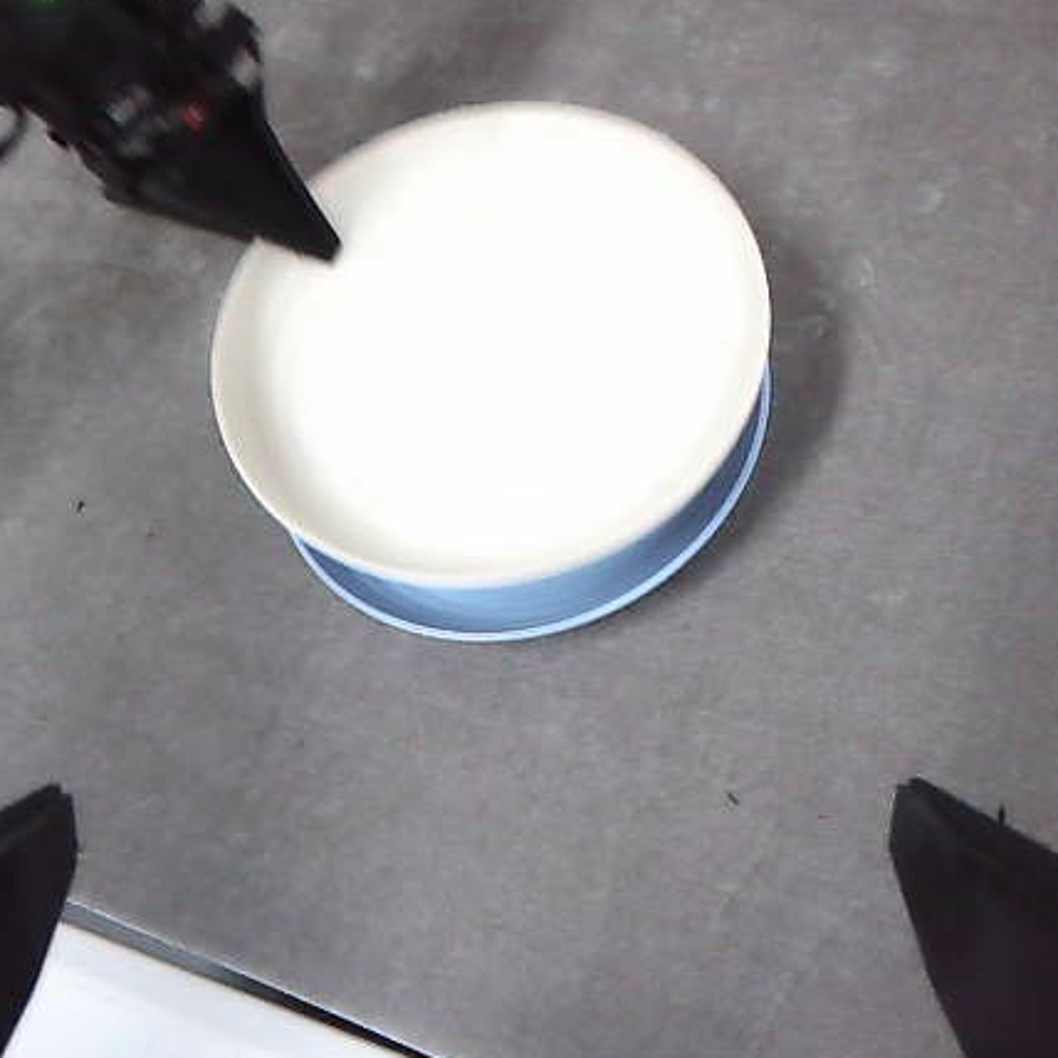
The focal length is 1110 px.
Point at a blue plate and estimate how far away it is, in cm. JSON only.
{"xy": [542, 606], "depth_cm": 39.9}
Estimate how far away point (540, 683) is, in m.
0.41
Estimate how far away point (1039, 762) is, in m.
0.35
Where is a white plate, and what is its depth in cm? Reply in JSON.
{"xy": [488, 396], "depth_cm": 43.0}
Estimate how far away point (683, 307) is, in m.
0.40
